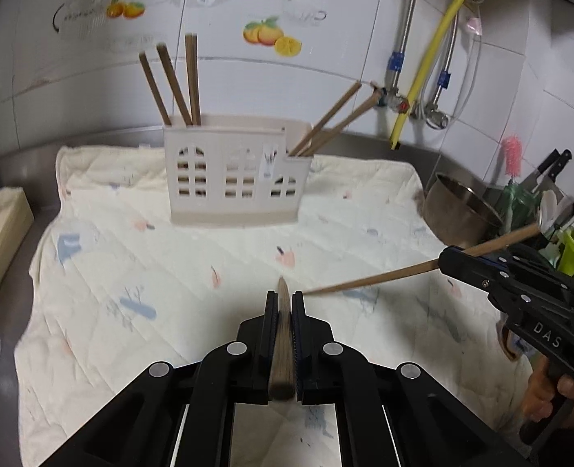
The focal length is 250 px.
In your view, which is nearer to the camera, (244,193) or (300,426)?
(300,426)

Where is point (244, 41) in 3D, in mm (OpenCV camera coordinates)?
(-65, -301, 307)

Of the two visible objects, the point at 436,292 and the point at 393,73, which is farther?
the point at 393,73

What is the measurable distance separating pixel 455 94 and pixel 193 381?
757 mm

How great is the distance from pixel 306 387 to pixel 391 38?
0.557 metres

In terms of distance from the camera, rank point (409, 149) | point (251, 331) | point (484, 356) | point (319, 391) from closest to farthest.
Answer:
point (319, 391) → point (251, 331) → point (484, 356) → point (409, 149)

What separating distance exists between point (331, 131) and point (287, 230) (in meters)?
0.155

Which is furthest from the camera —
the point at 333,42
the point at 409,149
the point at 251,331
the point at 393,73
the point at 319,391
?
the point at 409,149

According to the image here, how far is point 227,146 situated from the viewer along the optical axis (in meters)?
0.276

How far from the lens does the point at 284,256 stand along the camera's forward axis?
0.325m

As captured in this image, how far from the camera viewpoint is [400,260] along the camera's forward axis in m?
0.361

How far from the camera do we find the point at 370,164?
0.503 metres

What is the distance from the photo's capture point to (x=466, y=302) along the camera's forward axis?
0.306m

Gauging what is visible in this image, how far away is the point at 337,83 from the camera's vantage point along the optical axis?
400mm

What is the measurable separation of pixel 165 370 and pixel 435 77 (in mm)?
634

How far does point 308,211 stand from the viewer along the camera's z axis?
41.9cm

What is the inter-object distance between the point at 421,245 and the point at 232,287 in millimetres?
330

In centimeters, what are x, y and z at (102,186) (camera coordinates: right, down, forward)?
(-30.1, -7.7, 32.4)

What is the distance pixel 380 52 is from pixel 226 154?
37.3 centimetres

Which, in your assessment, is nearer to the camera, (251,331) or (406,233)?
(251,331)

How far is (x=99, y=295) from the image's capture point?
217 mm

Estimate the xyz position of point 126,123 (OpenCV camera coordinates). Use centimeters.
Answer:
(-26.4, -18.2, 32.3)

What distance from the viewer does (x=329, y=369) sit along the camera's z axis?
0.244 ft
